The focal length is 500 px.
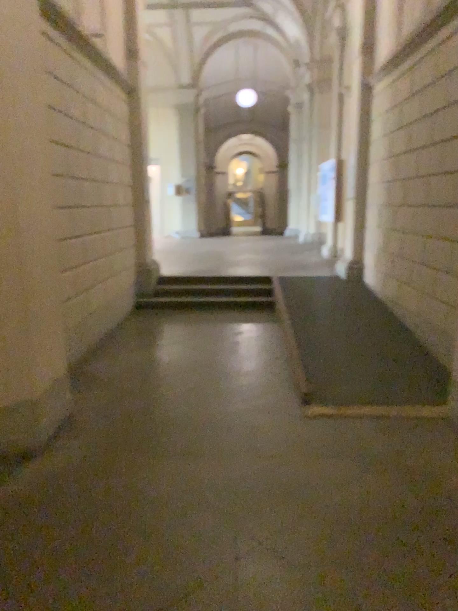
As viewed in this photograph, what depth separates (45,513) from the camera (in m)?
2.46

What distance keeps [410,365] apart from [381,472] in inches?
70.6

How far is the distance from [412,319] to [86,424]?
3.21 m

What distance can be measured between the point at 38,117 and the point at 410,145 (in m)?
3.44

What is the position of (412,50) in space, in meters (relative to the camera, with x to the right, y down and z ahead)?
(1.80, -2.42, 4.85)

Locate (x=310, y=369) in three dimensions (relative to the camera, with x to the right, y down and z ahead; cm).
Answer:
(72, 63, 439)

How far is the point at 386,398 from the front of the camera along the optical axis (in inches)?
150

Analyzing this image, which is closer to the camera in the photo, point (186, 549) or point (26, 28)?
point (186, 549)

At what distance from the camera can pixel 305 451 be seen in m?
3.09

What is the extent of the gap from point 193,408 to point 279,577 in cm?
181

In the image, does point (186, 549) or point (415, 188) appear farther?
point (415, 188)

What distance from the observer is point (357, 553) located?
2.17 m

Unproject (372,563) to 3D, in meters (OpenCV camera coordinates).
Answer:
(0.61, 1.12, 2.11)

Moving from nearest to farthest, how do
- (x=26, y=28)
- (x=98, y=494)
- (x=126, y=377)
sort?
(x=98, y=494) < (x=26, y=28) < (x=126, y=377)

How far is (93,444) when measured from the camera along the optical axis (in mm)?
3189

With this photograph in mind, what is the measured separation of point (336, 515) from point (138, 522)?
96 cm

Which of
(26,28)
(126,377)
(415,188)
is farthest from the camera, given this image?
(415,188)

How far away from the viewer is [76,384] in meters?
4.25

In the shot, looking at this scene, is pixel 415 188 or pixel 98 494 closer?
pixel 98 494

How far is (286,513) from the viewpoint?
8.09 ft

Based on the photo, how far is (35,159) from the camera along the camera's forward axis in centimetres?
328

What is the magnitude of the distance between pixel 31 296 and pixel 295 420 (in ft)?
6.42

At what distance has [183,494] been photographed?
2.64m
